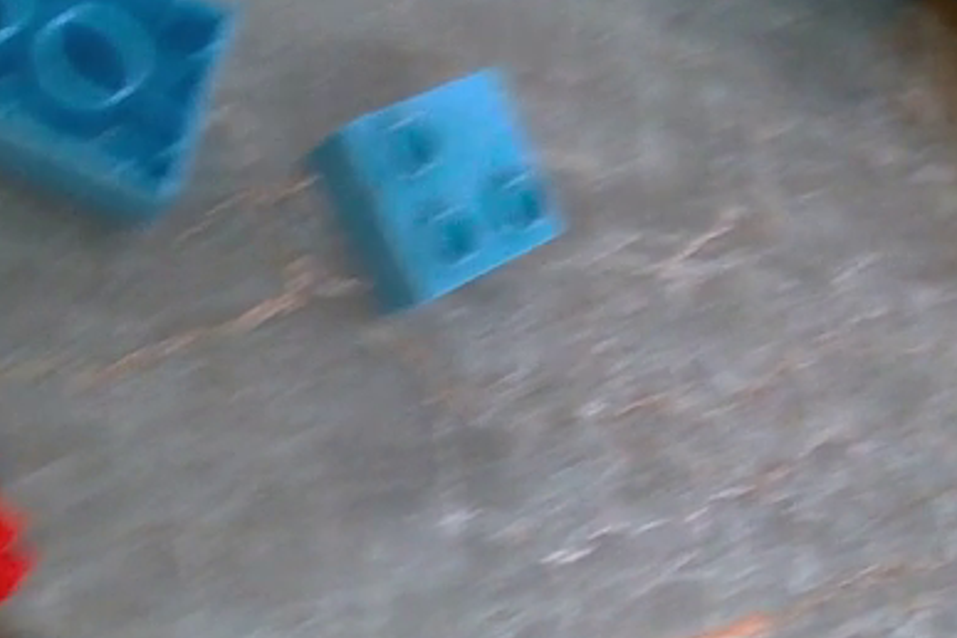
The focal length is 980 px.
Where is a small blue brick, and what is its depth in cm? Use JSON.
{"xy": [443, 201], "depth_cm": 16.6}
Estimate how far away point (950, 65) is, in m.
0.272
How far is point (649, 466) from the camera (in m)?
0.214
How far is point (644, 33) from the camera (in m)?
0.214
